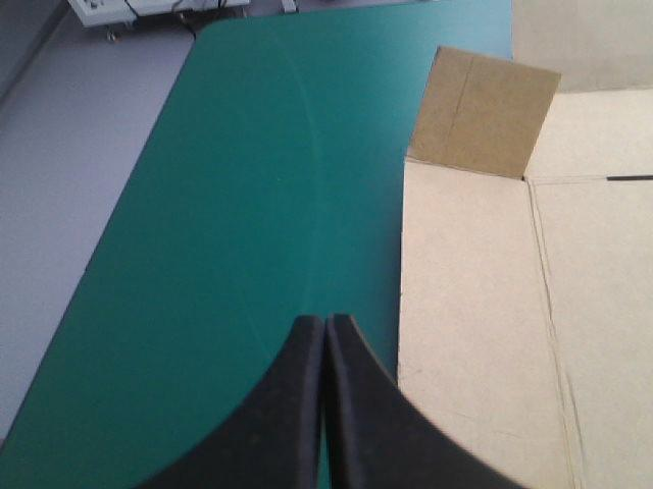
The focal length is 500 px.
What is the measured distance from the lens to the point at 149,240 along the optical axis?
0.43 m

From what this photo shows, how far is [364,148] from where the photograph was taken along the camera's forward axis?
44.9 centimetres

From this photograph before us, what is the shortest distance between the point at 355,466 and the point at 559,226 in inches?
13.81

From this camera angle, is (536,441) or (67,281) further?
(67,281)

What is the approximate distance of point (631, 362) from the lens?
0.31 metres

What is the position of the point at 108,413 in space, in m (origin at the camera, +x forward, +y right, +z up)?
(0.347, -0.146, -0.133)

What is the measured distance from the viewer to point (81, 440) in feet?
1.11

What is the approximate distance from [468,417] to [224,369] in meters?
0.16

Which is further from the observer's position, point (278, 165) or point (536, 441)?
point (278, 165)

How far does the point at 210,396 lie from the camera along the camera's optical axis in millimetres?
341

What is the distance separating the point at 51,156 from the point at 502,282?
4.978 feet

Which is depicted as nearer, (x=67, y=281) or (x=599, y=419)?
(x=599, y=419)

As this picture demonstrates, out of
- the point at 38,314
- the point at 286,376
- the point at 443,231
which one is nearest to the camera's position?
the point at 286,376

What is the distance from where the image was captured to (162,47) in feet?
5.87

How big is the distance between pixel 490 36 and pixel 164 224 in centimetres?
36.4

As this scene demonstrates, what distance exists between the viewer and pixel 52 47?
1.90 m

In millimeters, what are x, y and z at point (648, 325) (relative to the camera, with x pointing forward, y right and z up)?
(319, 204, -67)

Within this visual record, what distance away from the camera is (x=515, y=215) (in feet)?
1.25

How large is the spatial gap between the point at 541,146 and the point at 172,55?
1591 mm

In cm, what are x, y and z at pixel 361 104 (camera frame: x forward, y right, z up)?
(48.3, 3.7, 11.0)

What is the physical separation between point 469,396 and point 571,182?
0.613ft

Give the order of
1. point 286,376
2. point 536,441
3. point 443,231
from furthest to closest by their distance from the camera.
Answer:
point 443,231 → point 536,441 → point 286,376

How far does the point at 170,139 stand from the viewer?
1.640 ft
